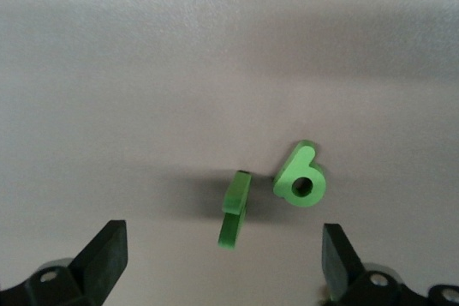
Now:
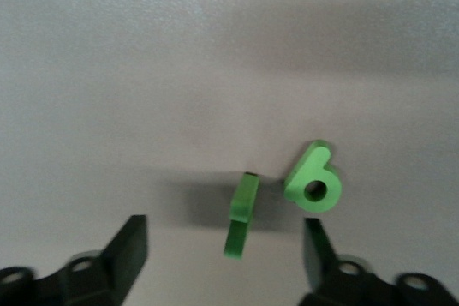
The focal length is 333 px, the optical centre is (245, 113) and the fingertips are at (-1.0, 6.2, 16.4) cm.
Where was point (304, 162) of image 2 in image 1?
[291, 160]
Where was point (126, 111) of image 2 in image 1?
[129, 114]
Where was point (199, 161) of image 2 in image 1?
[195, 160]
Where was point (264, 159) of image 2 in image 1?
[255, 158]
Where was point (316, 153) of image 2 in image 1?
[302, 152]
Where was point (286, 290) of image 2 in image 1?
[277, 279]
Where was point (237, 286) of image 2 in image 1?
[230, 275]
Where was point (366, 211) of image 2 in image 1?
[349, 206]
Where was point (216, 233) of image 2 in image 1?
[210, 225]
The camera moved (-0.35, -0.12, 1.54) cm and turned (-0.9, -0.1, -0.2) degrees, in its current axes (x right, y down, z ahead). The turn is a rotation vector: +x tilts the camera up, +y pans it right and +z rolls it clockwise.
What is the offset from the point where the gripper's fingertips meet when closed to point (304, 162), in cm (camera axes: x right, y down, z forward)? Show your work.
In image 1: (291, 160)
Lens distortion: small
With the camera's turn undone = (291, 160) rotated by (0.9, 0.1, 0.2) degrees = (291, 155)
Parallax in x = 291 - 304 = -13 px
Pixels from centre = 291 - 245 = 46 px
Depth = (focal length * move right - pixels from centre * move ahead) / parallax = (333 * (-0.35) - 46 * 1.54) / (-13) = (-116.55 - 70.84) / (-13) = -187.39 / (-13) = 14.4 cm
Right of the camera = (x - centre x) * depth / focal length = (304 - 245) * 14.4 / 333 = 2.6 cm
Down from the camera = (y - centre y) * depth / focal length = (162 - 113) * 14.4 / 333 = 2.1 cm
Offset = (right, down, depth) - fingertips = (2.6, 2.1, 14.4) - (-1.0, 6.2, 16.4) = (3.6, -4.1, -2.0) cm
Is that point where the fingertips would close? no
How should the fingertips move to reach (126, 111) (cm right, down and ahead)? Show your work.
In image 1: (129, 114)
Lens distortion: small
With the camera's turn undone = (129, 114) rotated by (0.9, 0.1, 0.2) degrees = (130, 108)
Parallax in x = 130 - 126 = 4 px, too small to triangulate
Estimated depth ≈ 16.4 cm
Right of the camera = (x - centre x) * depth / focal length = (126 - 245) * 16.4 / 333 = -5.9 cm
Down from the camera = (y - centre y) * depth / focal length = (111 - 113) * 16.4 / 333 = -0.1 cm
Offset = (right, down, depth) - fingertips = (-5.9, -0.1, 16.4) - (-1.0, 6.2, 16.4) = (-4.9, -6.3, 0.0) cm
Is that point where the fingertips would close? no
